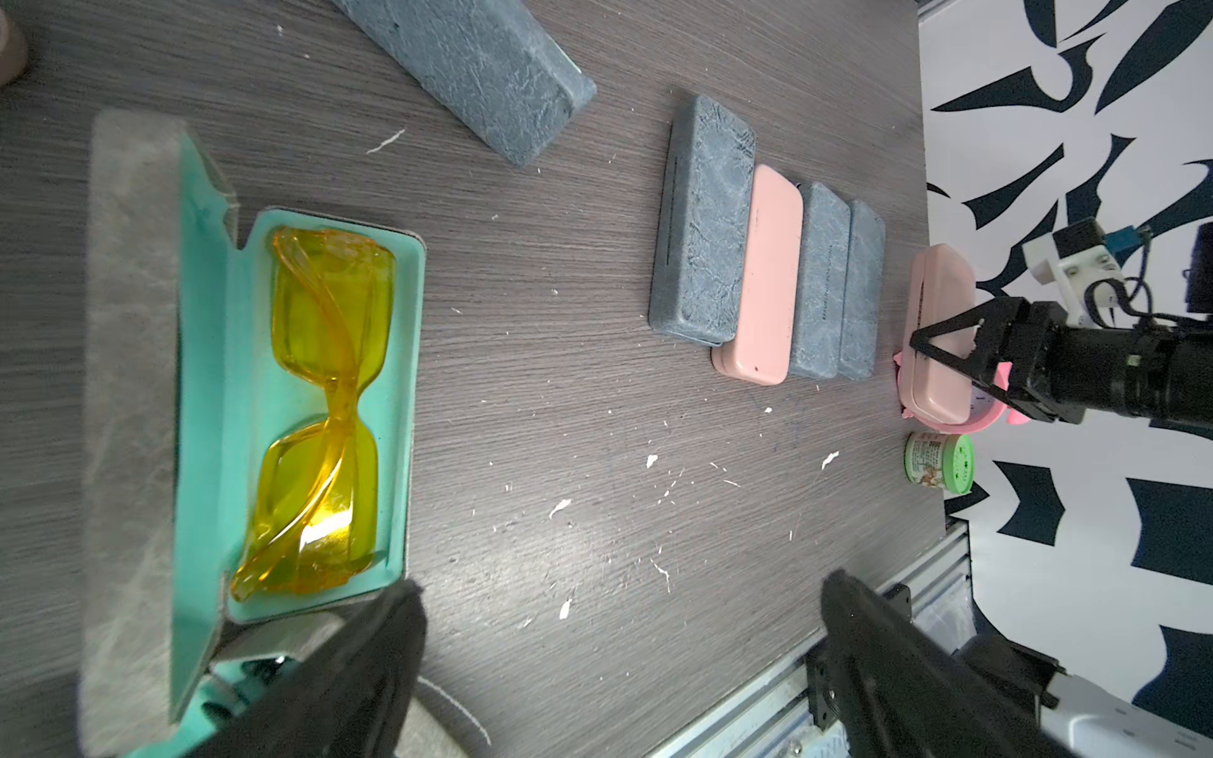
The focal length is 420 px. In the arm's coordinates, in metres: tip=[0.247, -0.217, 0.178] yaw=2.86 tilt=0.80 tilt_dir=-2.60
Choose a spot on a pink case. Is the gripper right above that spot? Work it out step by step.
Pink case: pixel (752, 359)
Where the gripper would land: (444, 486)
Offset right in the picture ≈ 0.215 m
Offset up in the picture ≈ 0.073 m
Picture right, in the arm's axes = (cos(yaw), sin(yaw)) = (cos(2.86), sin(2.86)) = (-0.961, 0.278)
Picture up, in the arm's axes = (-sin(yaw), cos(yaw)) = (-0.278, -0.961)
Move = offset right · picture right + offset up · picture up = 0.215 · (-0.961, 0.278) + 0.073 · (-0.278, -0.961) = (-0.227, -0.010) m
New position = tip + move = (0.247, -0.217) + (-0.227, -0.010) = (0.020, -0.227) m
Distance to move = √((-0.227)² + (-0.010)²) = 0.227 m
Lined up (within 0.02 m)? 0.227 ≥ 0.02, so no
